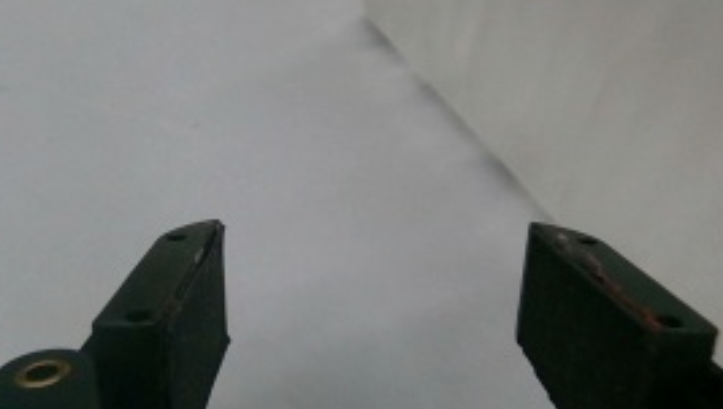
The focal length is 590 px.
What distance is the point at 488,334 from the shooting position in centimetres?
16.0

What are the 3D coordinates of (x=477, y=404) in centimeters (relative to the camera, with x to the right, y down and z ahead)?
(2.9, 5.0, 14.7)

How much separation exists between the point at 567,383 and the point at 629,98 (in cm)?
7.4

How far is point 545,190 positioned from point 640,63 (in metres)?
0.05

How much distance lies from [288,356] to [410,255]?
1.87 inches

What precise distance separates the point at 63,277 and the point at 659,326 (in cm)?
15.1

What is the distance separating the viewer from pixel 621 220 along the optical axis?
5.92 inches

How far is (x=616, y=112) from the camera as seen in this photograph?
0.14 metres

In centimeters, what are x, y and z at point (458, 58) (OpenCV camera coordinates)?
(3.0, -4.6, 19.1)

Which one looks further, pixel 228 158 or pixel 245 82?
pixel 245 82

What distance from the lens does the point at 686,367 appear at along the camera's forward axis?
70 mm

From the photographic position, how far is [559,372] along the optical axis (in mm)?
91

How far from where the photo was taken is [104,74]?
219 millimetres

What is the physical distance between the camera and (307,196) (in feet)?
0.61

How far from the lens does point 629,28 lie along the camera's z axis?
0.13 m

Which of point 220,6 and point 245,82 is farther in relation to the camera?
point 220,6

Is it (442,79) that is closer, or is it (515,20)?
(515,20)

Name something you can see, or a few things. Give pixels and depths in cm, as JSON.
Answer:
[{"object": "white sheet", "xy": [14, 112], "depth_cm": 20.3}, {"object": "tray wall", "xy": [624, 85], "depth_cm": 13.5}]
